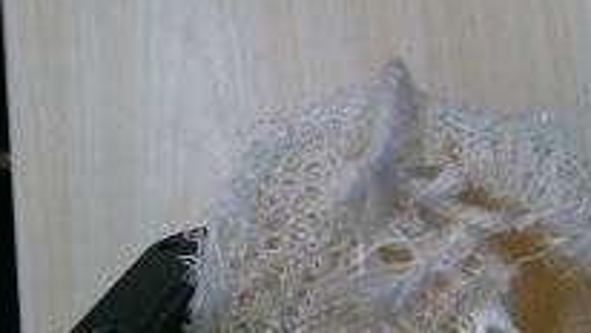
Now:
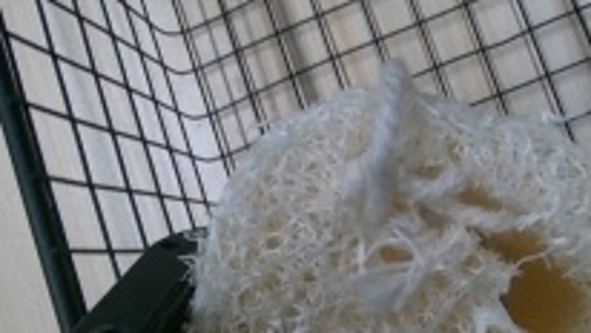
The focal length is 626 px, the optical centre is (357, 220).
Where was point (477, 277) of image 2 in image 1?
moved
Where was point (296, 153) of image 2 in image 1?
moved
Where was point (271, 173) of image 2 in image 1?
moved
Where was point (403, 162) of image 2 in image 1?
moved
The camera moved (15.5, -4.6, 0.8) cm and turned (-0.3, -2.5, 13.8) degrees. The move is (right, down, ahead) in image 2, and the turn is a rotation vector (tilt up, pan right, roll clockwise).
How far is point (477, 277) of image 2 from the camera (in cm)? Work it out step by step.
Match in image 1: it moved, so can't triangulate
Estimated depth ≈ 6.1 cm
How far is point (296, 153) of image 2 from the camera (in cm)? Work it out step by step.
Match in image 1: it moved, so can't triangulate
Estimated depth ≈ 6.0 cm
